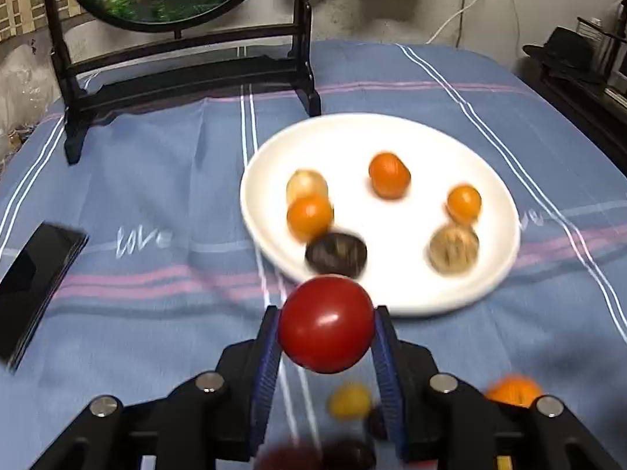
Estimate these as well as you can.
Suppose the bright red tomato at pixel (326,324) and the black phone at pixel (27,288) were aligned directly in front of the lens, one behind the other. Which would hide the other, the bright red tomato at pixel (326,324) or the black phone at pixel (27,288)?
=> the bright red tomato
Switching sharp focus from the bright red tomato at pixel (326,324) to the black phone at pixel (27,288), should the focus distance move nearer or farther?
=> farther
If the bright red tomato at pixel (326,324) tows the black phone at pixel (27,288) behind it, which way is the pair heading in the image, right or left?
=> right
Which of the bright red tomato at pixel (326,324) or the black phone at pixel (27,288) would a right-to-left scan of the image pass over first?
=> the bright red tomato
